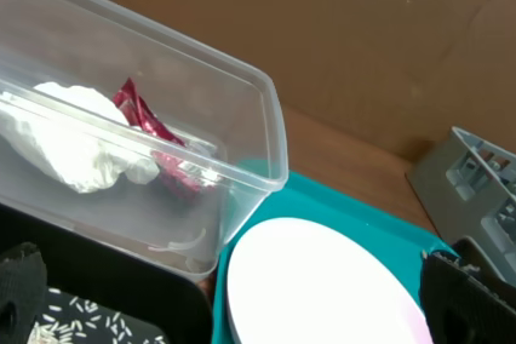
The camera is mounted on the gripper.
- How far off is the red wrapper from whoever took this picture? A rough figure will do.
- 25 centimetres
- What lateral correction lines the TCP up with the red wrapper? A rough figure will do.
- Left by 3 centimetres
